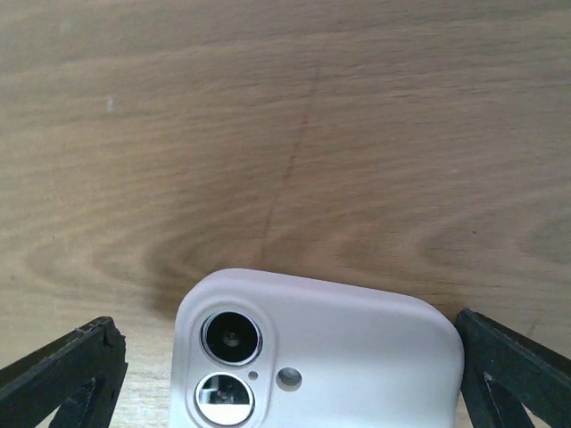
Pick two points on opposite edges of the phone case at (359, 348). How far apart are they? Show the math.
True span ~ 7.5 cm
Opposite edges: (174, 348), (462, 348)
Span in pixels = 462 - 174 = 288 px
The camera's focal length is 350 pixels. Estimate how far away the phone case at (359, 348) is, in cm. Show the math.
Depth = focal length * true span / span in pixels = 350 * 7.5 / 288 = 9.1 cm
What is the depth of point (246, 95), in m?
0.10
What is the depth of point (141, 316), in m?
0.11
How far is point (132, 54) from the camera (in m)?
0.10
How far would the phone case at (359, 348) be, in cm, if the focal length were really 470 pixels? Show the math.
Depth = focal length * true span / span in pixels = 470 * 7.5 / 288 = 12.2 cm
